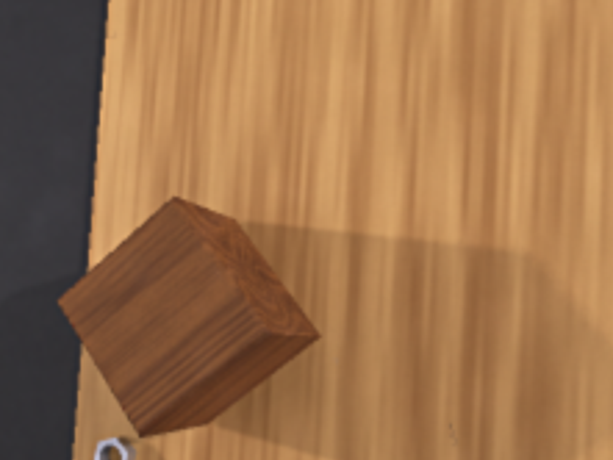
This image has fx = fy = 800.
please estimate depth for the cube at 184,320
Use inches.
around 6.7 inches
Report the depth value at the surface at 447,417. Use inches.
around 7.4 inches
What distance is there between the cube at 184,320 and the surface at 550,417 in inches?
around 3.2 inches
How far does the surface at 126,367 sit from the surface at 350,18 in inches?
around 4.1 inches
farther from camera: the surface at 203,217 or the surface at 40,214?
the surface at 40,214
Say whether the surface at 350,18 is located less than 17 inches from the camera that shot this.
yep
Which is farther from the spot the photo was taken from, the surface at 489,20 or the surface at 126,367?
the surface at 489,20
